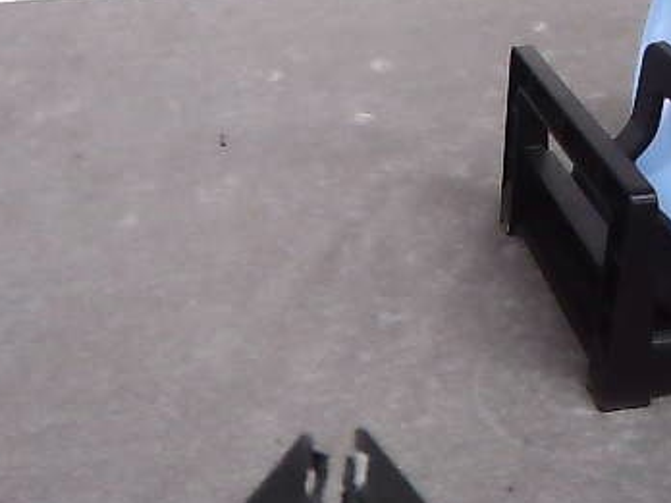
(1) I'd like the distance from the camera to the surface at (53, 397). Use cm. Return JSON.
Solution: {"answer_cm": 30.3}
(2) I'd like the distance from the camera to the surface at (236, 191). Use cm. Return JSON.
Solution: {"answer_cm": 41.6}
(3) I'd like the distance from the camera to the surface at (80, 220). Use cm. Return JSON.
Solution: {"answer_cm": 40.3}
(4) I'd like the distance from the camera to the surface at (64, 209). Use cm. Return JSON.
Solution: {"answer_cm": 41.2}
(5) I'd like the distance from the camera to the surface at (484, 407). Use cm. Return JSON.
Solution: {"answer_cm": 28.6}
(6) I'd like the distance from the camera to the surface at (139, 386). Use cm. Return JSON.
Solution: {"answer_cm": 30.5}
